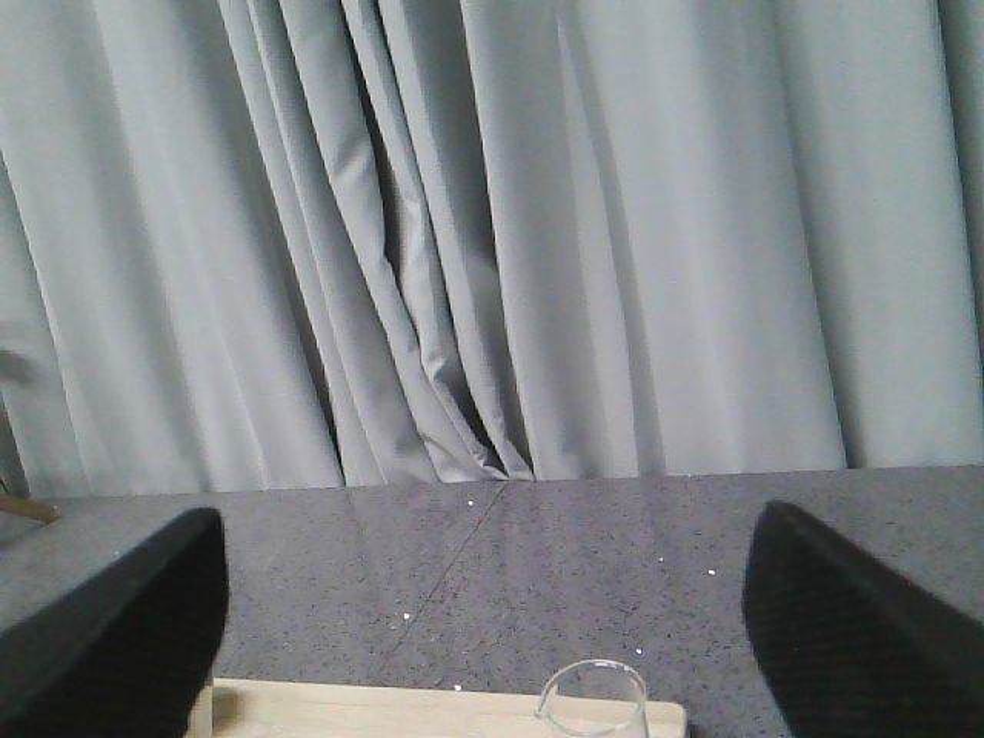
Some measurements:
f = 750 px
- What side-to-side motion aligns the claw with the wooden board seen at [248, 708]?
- It's 15.5cm left.
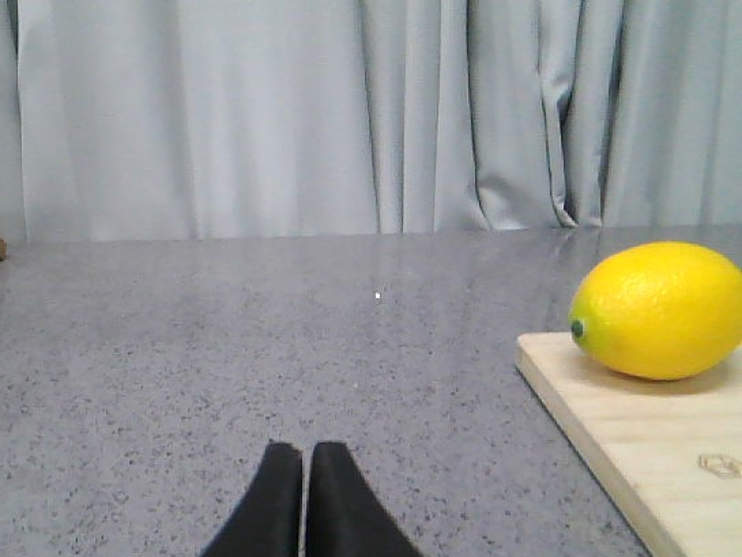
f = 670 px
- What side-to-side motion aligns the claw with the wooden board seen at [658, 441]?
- It's 14.8cm right.
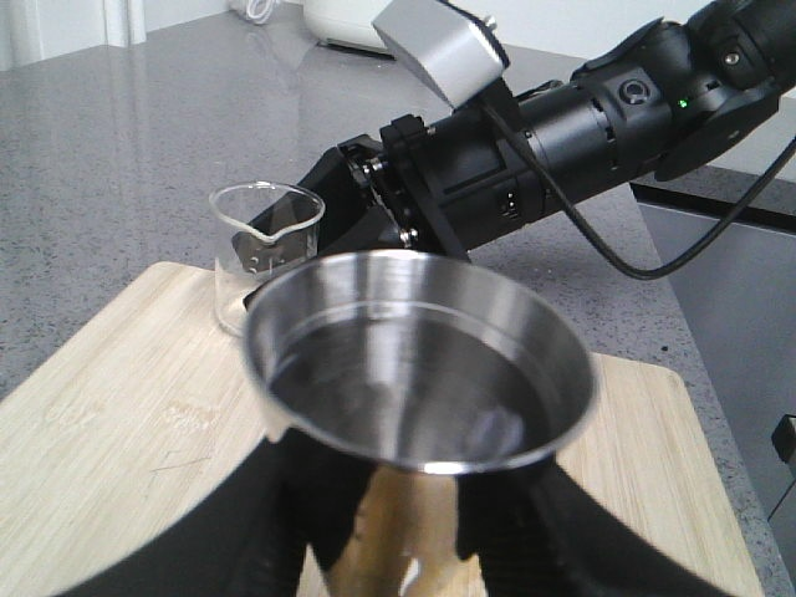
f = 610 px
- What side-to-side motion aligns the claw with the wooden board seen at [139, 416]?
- It's 9.6cm left.
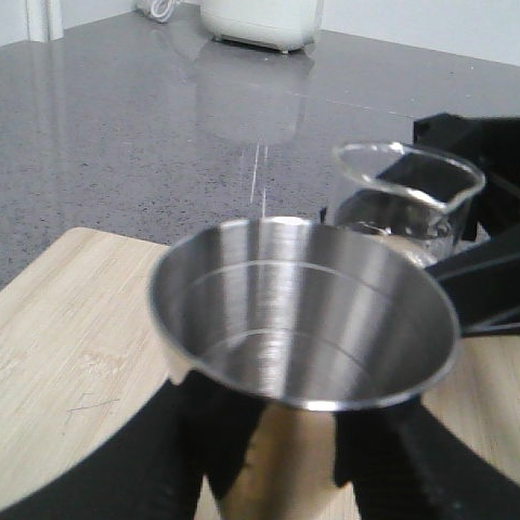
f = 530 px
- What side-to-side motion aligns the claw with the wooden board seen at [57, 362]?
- It's 9.6cm left.
